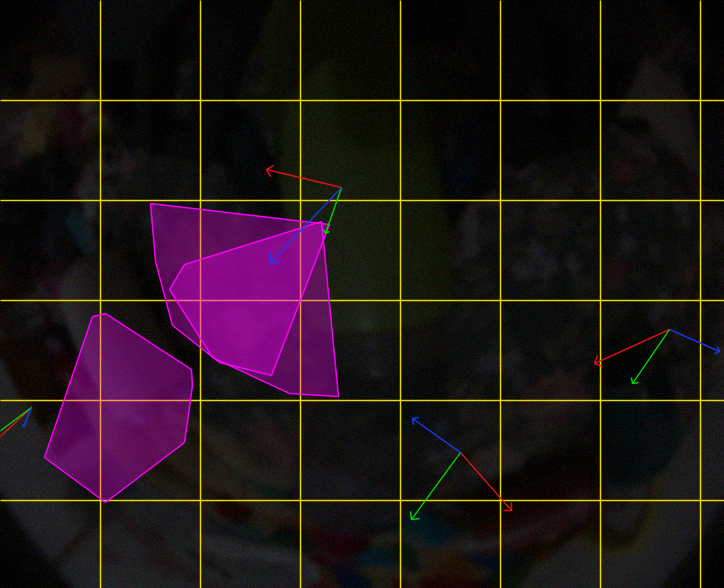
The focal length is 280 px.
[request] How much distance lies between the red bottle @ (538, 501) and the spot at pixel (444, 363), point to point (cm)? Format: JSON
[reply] {"result_cm": 13.8}
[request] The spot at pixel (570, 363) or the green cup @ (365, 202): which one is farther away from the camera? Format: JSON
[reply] {"result": "spot at pixel (570, 363)"}
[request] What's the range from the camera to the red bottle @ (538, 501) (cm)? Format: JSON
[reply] {"result_cm": 12.9}
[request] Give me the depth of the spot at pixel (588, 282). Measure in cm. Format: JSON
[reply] {"result_cm": 12.2}
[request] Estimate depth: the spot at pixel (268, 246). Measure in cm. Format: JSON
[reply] {"result_cm": 16.0}
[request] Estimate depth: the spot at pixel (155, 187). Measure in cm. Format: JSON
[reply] {"result_cm": 17.0}
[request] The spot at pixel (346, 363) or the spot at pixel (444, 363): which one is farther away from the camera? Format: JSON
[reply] {"result": "spot at pixel (444, 363)"}
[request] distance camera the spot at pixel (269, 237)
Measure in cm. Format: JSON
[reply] {"result_cm": 15.8}
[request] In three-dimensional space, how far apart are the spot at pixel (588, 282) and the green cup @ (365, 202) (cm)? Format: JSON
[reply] {"result_cm": 13.8}
